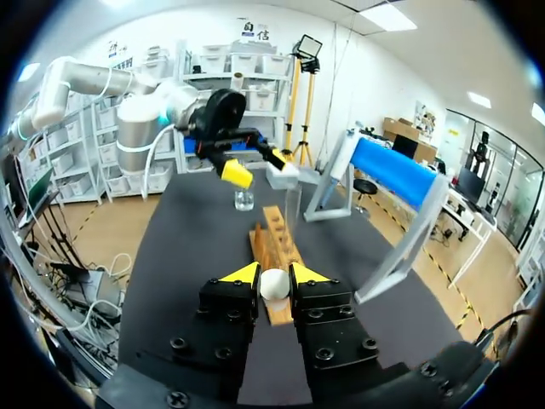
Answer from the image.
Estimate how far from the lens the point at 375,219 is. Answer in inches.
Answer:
75.5in
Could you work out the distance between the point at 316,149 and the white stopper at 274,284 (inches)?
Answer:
109.4in
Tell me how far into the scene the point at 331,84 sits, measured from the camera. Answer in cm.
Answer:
218.3cm
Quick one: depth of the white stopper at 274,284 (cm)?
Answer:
9.4cm
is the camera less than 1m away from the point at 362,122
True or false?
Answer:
false
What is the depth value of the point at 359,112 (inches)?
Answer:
100.6in
